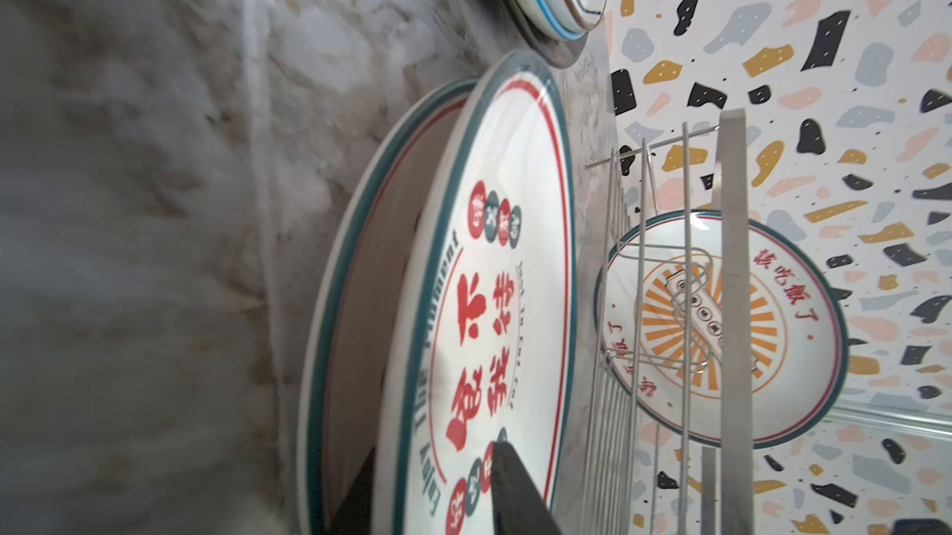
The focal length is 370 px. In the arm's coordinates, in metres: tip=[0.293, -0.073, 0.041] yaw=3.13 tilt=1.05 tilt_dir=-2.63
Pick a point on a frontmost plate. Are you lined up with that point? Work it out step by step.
Frontmost plate: pixel (798, 321)
Where the gripper would land if lowered straight down: (342, 435)
Offset right in the picture ≈ 0.327 m
Offset up in the picture ≈ -0.003 m
Picture right, in the arm's axes = (cos(yaw), sin(yaw)) = (cos(3.13), sin(3.13)) = (-1.000, 0.012)
Picture up, in the arm's axes = (-sin(yaw), cos(yaw)) = (-0.012, -1.000)
Move = offset right × picture right + offset up × picture up = 0.327 × (-1.000, 0.012) + (-0.003) × (-0.012, -1.000) = (-0.327, 0.007) m
Target = tip + move = (0.293, -0.073) + (-0.327, 0.007) = (-0.034, -0.066) m
Length of the move = √((-0.327)² + 0.007²) = 0.327 m
Lined up (within 0.02 m)? 0.327 ≥ 0.02, so no
